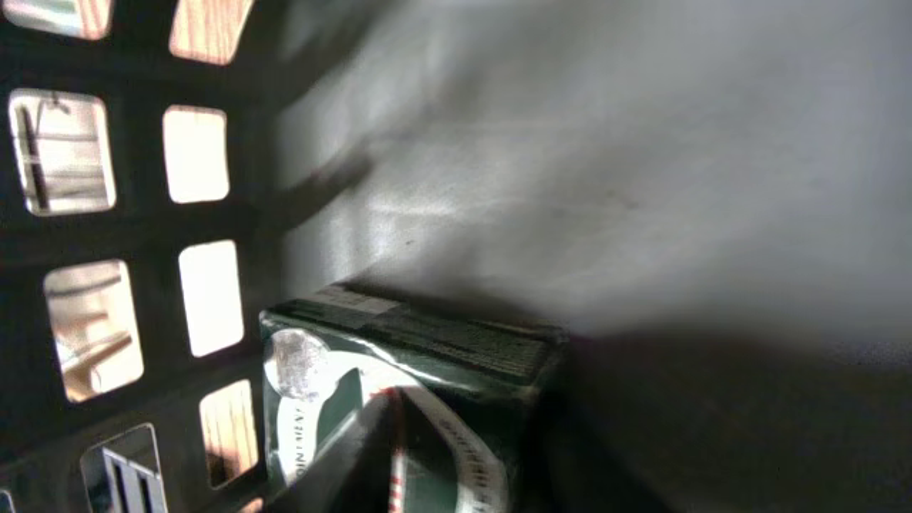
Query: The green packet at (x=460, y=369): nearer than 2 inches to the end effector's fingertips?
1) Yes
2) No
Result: 1
